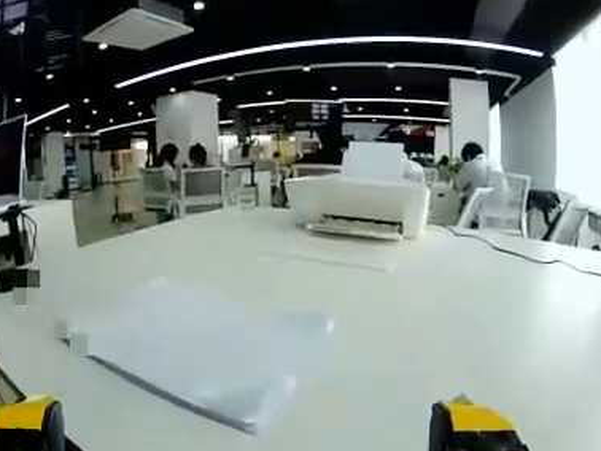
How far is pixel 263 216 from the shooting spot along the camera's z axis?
119.1 centimetres

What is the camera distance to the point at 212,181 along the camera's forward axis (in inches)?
125.32

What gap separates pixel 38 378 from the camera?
0.239 metres

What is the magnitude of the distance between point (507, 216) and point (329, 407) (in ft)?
9.208

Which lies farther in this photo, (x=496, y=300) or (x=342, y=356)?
(x=496, y=300)

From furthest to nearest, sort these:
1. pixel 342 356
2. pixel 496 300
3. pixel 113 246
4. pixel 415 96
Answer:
pixel 415 96, pixel 113 246, pixel 496 300, pixel 342 356

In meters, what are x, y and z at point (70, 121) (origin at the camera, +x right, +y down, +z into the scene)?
(-3.789, -1.899, 4.511)

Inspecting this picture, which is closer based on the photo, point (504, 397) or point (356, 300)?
point (504, 397)

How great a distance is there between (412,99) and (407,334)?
6085mm

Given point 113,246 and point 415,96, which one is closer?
point 113,246

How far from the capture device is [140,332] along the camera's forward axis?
35.8cm

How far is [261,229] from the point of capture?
98.0 cm

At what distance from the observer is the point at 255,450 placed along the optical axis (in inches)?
8.16

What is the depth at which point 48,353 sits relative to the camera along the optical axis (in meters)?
0.286

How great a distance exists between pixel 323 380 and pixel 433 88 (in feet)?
21.473

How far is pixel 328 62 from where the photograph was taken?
16.999ft

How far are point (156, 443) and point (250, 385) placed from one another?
107 mm

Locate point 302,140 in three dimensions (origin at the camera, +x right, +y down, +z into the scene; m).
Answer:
(0.044, -0.950, 3.666)

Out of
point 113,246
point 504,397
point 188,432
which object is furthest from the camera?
point 113,246

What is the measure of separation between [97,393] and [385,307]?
1.292 ft

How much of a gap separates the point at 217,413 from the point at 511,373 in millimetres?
316

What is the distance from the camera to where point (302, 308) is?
46.5 centimetres

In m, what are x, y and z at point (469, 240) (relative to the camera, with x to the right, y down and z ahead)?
(0.515, 0.034, 0.919)
